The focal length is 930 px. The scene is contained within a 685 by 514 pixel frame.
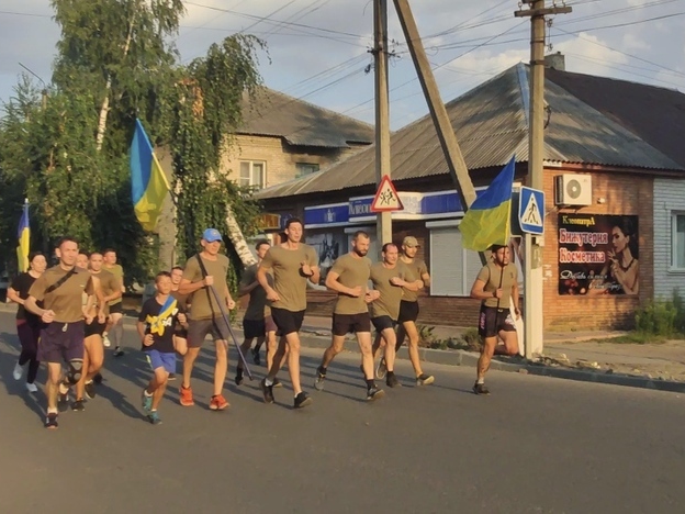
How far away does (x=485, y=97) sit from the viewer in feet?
83.4

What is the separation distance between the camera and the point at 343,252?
2641cm

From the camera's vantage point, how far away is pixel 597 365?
44.0 ft

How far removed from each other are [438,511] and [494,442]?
2.21m

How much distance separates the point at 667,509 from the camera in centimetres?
571

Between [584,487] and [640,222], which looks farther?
[640,222]

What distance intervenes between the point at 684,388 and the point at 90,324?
277 inches

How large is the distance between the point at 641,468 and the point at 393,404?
11.7 feet

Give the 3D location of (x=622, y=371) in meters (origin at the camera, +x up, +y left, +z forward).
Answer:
(-1.57, -3.83, 12.66)

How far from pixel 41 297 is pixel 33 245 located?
29.9m

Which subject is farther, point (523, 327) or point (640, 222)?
point (640, 222)

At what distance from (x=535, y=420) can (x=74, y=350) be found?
4546 mm

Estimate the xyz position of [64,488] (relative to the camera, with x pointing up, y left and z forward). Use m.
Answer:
(-1.66, 2.00, 6.71)

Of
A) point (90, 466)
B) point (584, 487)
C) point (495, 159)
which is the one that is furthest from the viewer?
point (495, 159)

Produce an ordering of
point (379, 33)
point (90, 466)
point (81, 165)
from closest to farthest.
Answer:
1. point (90, 466)
2. point (379, 33)
3. point (81, 165)

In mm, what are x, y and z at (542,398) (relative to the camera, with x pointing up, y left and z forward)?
(-1599, -2272, 10515)

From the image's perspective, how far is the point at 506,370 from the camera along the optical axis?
13.6m

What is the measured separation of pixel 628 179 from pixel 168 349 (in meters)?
14.7

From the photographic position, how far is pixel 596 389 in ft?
37.4

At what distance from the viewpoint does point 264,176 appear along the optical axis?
37.1 metres

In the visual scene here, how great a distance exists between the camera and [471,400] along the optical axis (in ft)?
33.8

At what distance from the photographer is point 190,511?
5.95 m

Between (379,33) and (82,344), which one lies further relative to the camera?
(379,33)
